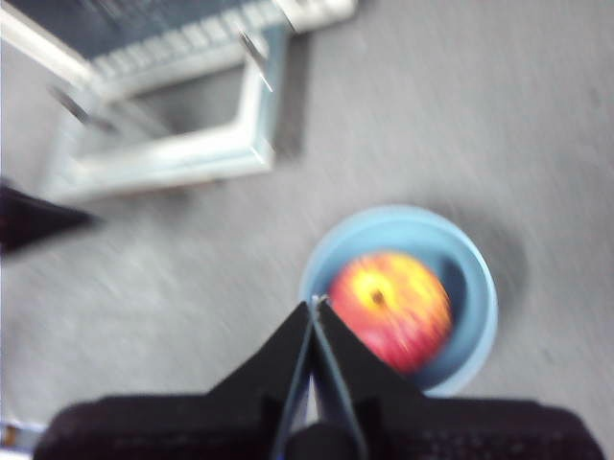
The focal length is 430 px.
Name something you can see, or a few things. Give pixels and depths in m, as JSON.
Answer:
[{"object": "blue bowl", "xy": [475, 288], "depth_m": 0.269}, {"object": "red apple", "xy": [392, 307], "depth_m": 0.252}]

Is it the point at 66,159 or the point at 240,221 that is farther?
the point at 66,159

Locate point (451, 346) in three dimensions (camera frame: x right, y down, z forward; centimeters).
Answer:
(8.6, 7.4, 27.3)

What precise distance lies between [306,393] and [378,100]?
32.2 centimetres

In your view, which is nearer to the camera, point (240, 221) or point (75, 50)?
point (240, 221)

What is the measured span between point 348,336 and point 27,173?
0.636 metres

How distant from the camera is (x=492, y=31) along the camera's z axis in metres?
0.357

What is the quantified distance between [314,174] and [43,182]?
1.300 feet

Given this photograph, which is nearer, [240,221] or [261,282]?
[261,282]

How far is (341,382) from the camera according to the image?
0.084m

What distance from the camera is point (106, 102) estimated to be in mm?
567

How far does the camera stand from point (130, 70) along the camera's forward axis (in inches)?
20.07

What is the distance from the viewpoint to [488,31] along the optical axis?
35.9cm

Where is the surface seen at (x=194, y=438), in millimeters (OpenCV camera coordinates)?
(-15, 25, 53)

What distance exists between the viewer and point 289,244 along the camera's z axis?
1.235 ft

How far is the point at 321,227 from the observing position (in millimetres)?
367

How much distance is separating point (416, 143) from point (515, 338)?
166 millimetres

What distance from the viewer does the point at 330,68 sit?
1.380 feet
